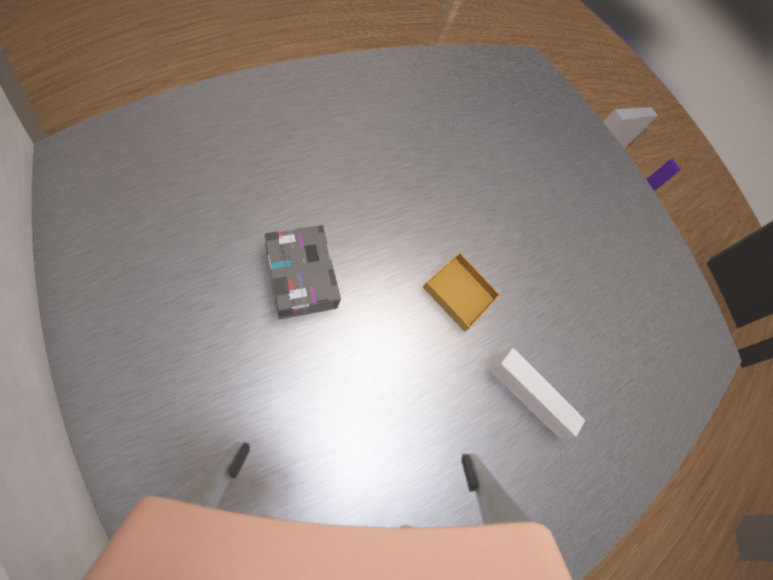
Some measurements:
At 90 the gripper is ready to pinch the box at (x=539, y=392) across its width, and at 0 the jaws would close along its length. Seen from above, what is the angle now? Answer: 40 deg.
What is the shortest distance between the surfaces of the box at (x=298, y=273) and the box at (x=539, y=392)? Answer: 18.9 centimeters.
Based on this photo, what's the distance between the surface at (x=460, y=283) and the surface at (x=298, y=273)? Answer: 20.0 centimeters.
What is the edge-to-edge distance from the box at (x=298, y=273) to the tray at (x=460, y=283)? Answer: 10.6 centimeters.
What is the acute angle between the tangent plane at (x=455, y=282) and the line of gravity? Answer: 90 deg.
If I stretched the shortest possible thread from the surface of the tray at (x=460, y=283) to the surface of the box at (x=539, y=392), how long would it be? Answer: 5.0 centimeters.
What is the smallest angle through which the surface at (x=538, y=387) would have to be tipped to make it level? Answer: 1 deg.
